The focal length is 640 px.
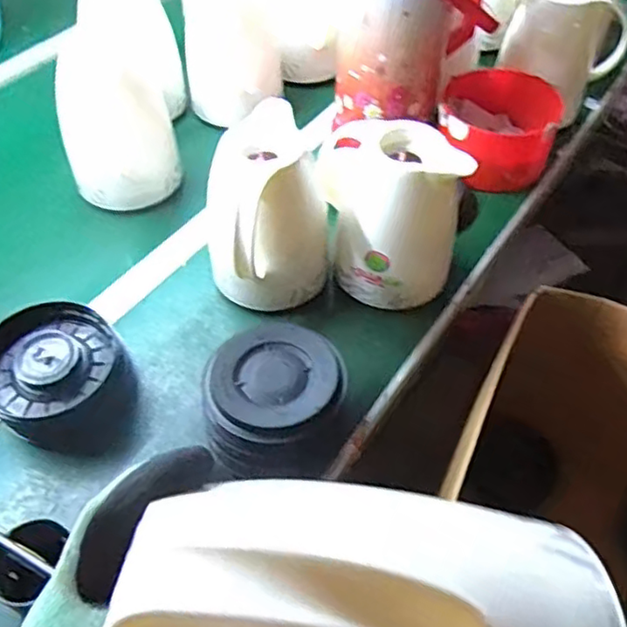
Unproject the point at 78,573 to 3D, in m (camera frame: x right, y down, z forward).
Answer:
(-0.096, 0.106, 0.264)

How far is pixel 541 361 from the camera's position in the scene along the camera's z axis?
2.890ft

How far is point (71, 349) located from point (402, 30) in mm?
559

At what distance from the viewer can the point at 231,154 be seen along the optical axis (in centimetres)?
66.9

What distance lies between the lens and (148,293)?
77.1cm

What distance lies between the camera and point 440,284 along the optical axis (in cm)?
77.3

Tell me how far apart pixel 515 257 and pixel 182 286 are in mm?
729

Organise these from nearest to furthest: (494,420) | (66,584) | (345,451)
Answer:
(66,584) → (345,451) → (494,420)

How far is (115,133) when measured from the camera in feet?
2.522

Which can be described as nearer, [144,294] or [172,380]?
[172,380]

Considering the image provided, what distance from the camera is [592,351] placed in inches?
34.27

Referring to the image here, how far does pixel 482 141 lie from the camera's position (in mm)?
865

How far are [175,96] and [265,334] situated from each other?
0.474 m

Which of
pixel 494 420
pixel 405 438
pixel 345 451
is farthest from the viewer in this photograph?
pixel 405 438

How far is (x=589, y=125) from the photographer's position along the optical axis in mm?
1047

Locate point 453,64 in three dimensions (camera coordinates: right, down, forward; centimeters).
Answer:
(22.5, -40.0, 102.5)

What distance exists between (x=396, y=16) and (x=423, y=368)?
0.560 meters

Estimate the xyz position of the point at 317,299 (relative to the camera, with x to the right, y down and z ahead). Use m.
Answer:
(0.005, -0.017, 0.771)

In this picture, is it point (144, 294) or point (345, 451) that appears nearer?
point (345, 451)

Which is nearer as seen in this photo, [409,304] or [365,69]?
[409,304]

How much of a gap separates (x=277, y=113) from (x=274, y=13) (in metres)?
0.418

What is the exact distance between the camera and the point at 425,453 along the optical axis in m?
1.101

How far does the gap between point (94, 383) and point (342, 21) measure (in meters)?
0.766
